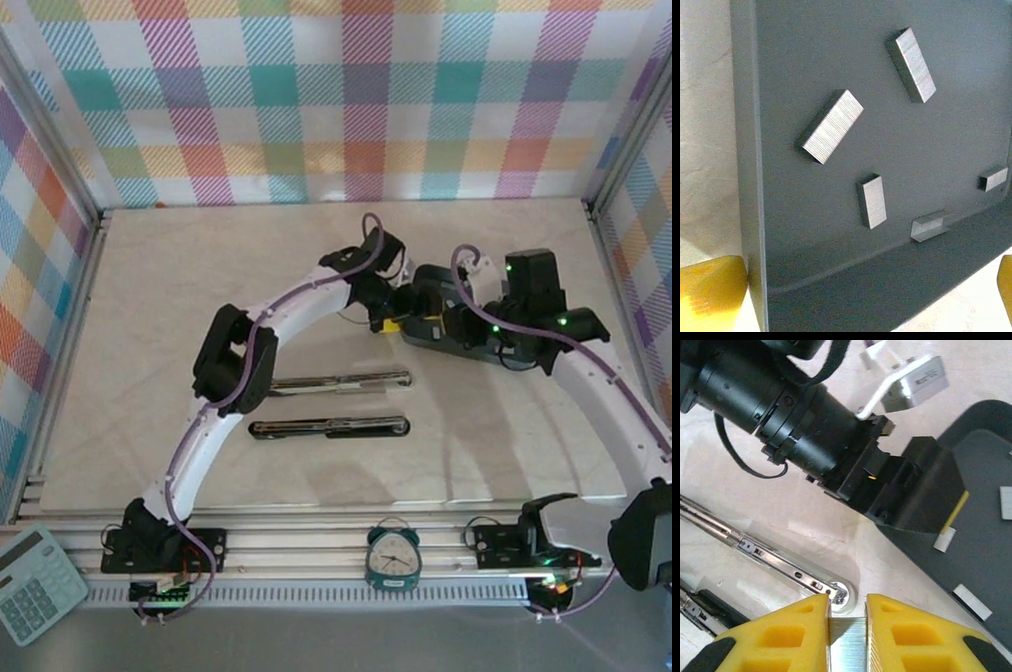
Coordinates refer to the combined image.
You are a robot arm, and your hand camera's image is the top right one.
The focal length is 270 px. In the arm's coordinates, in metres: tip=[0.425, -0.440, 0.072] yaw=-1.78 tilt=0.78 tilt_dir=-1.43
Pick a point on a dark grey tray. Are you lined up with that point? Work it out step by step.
Dark grey tray: pixel (950, 263)
Where the gripper would land if lowered vertically: (805, 229)
Offset right in the image ~ 0.075 m
Offset up in the image ~ -0.035 m
Image right, in the arm's axes = (cos(yaw), sin(yaw)) = (cos(-1.78), sin(-1.78)) = (-0.208, -0.978)
Image up, in the arm's axes = (-sin(yaw), cos(yaw)) = (0.978, -0.208)
Move = offset right * image right + offset up * image up = 0.075 * (-0.208, -0.978) + (-0.035) * (0.978, -0.208) = (-0.050, -0.066) m
New position = tip + move = (0.425, -0.440) + (-0.050, -0.066) = (0.375, -0.506) m
Distance to move = sqrt((-0.050)**2 + (-0.066)**2) = 0.083 m
Lined up (within 0.02 m)? 0.083 >= 0.02, so no
